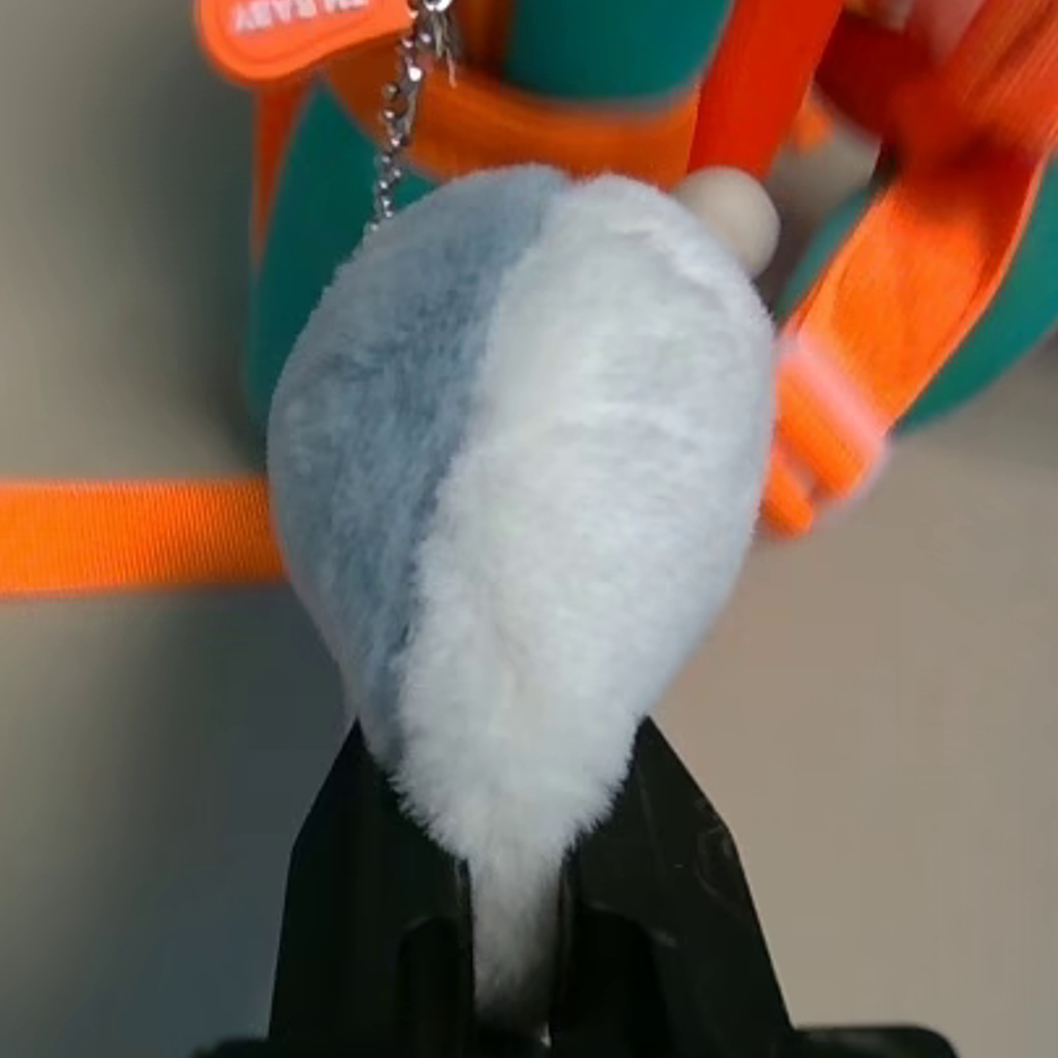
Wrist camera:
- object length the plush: 6.8 cm
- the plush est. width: 4.1 cm
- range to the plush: 8.7 cm
